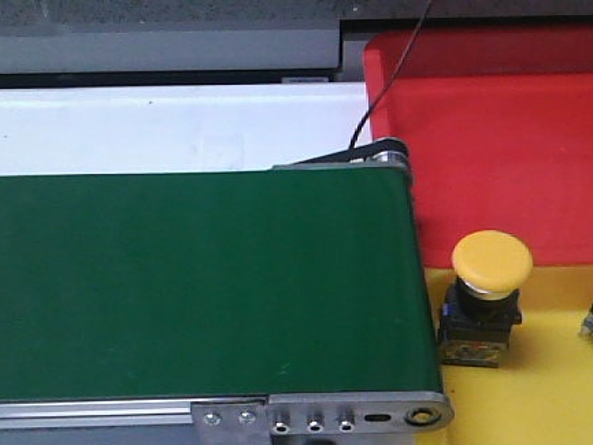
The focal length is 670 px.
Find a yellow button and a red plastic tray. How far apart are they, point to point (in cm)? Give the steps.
Yellow button: at (492, 260), depth ≈ 32.4 cm
Red plastic tray: at (566, 137), depth ≈ 50.4 cm
Difference across the image ≈ 14.9 cm
Depth difference = 50.4 − 32.4 = 18.0 cm
Total distance = √(difference across the image² + depth difference²) = √(14.9² + 18.0²) = 23.4 cm
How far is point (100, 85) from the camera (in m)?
0.569
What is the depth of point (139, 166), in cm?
50.1
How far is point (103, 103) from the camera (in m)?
0.552
